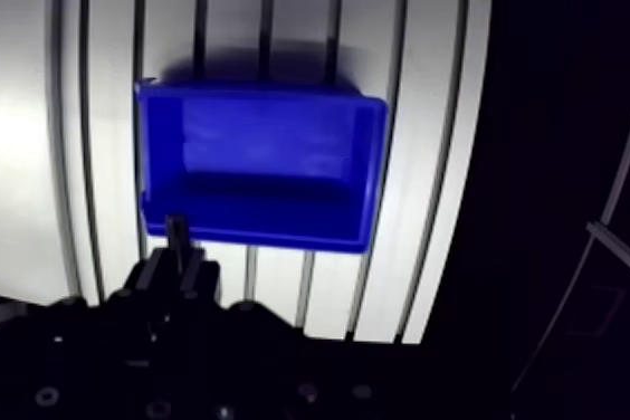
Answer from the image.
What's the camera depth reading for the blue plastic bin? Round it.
Maybe 33cm.
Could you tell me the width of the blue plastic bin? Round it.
Approximately 10cm.
